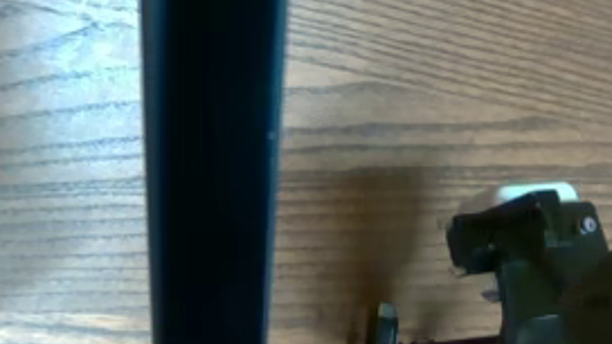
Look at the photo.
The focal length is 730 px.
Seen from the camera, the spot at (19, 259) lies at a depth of 28 centimetres.
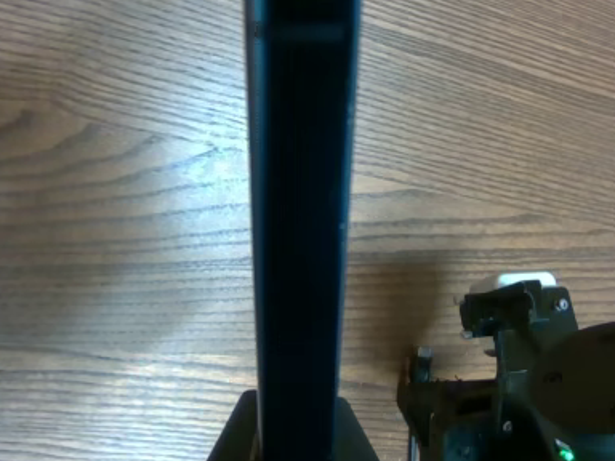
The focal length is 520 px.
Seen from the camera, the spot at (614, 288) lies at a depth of 41 centimetres.
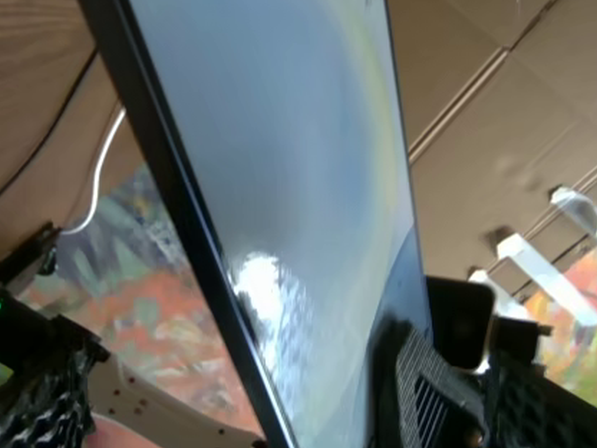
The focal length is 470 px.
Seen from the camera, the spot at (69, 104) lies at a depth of 44 centimetres.
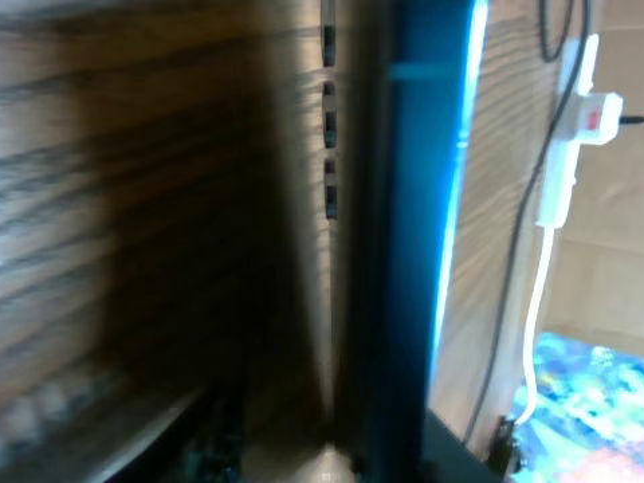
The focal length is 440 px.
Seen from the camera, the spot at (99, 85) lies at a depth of 7 centimetres.
